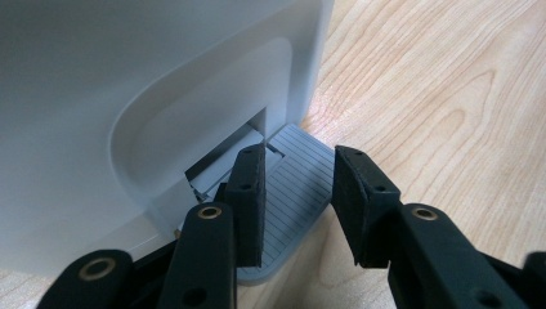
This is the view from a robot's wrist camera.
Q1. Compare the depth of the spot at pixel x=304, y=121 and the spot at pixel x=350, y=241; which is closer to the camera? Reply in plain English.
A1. The closer one is the spot at pixel x=350, y=241.

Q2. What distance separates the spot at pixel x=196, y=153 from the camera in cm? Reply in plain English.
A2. Roughly 8.2 cm.

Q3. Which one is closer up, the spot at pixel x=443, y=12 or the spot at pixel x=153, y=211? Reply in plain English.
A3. the spot at pixel x=153, y=211

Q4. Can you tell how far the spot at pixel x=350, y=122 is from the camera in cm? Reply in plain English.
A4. The depth is 15.1 cm.

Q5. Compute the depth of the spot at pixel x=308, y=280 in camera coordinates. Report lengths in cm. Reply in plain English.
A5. Around 10.4 cm.

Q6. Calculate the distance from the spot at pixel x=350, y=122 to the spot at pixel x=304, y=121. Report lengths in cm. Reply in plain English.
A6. That's roughly 2.5 cm.

